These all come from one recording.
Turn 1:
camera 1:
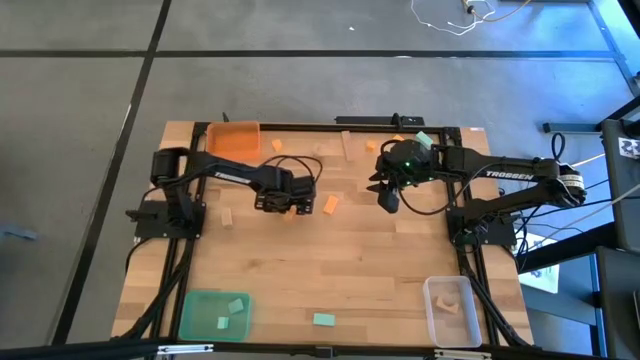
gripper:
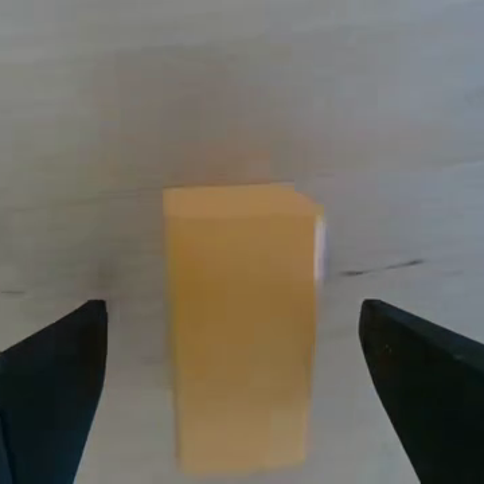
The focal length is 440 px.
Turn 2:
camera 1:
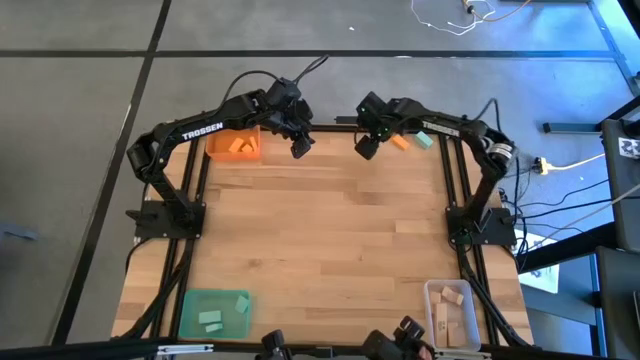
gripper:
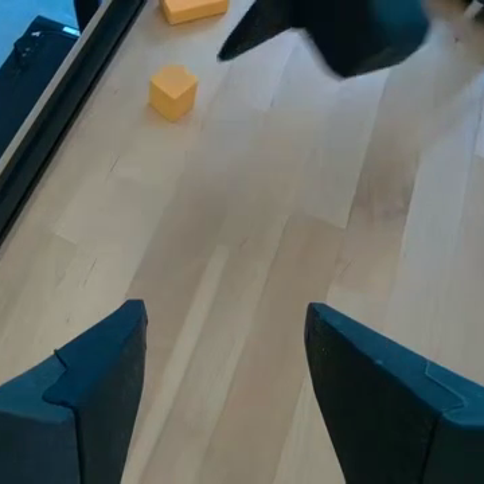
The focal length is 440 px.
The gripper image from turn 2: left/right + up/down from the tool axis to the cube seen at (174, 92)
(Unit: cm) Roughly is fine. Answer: 2 left; 5 up
